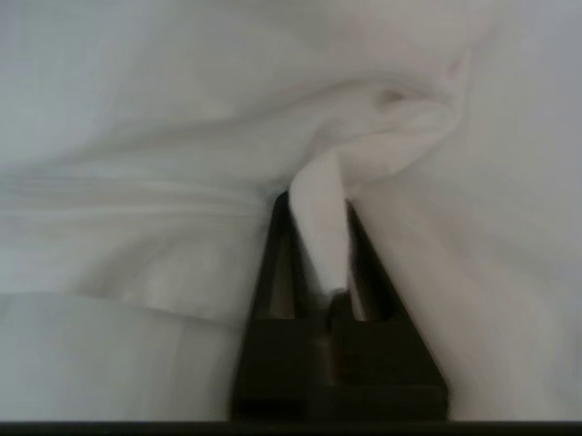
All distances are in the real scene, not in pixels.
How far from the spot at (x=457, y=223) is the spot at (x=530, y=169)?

35 mm.

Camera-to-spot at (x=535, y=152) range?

135 mm.

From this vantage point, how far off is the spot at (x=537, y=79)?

141 mm.

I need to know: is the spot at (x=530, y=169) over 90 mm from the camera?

Yep.

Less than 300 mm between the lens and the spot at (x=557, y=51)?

Yep.

